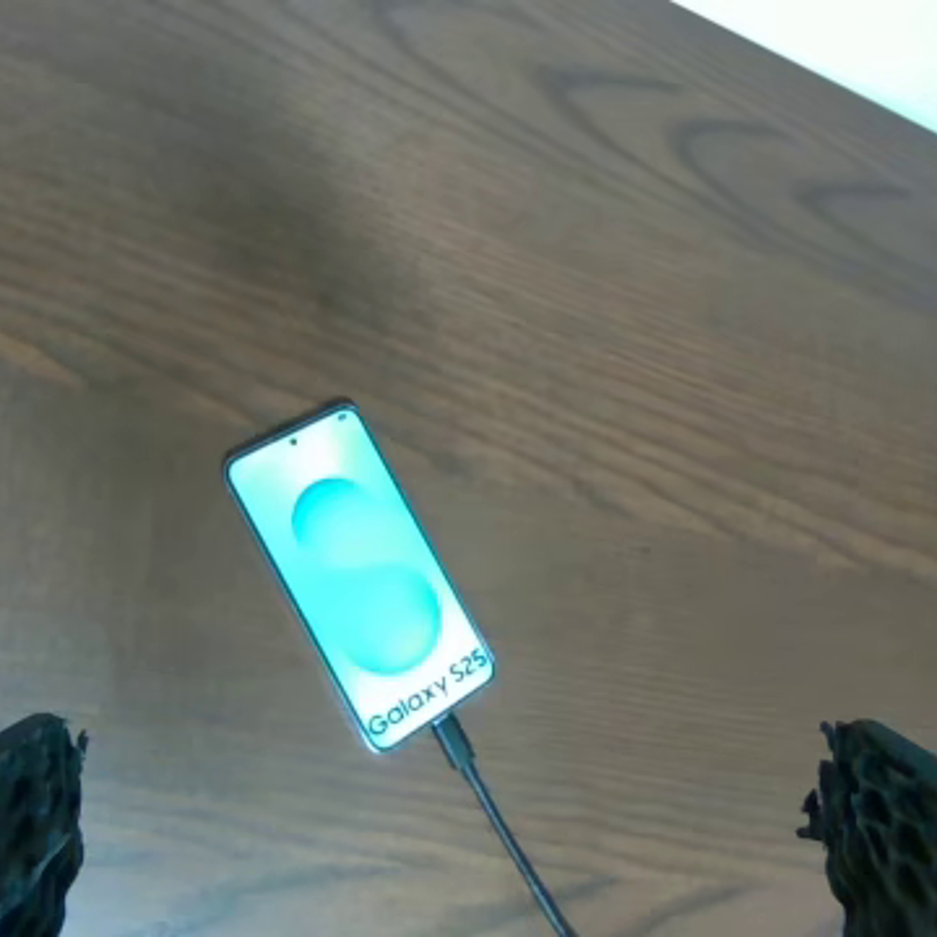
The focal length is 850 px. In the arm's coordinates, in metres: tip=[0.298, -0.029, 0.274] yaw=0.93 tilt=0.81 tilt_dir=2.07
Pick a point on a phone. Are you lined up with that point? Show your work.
Phone: at (313, 482)
Spot straight below the gripper: (167, 713)
Error right in the picture ≈ 0.054 m
Error up in the picture ≈ 0.100 m
Picture right, in the arm's axes = (cos(yaw), sin(yaw)) = (cos(0.93), sin(0.93)) = (0.598, 0.802)
Picture up, in the arm's axes = (-sin(yaw), cos(yaw)) = (-0.802, 0.598)
Move = error right * picture right + error up * picture up = 0.054 * (0.598, 0.802) + 0.100 * (-0.802, 0.598) = (-0.048, 0.103) m
Target = tip + move = (0.298, -0.029) + (-0.048, 0.103) = (0.250, 0.074) m
Length of the move = sqrt((-0.048)^2 + 0.103^2) = 0.114 m
Lined up (within 0.02 m)? 0.114 >= 0.02, so no
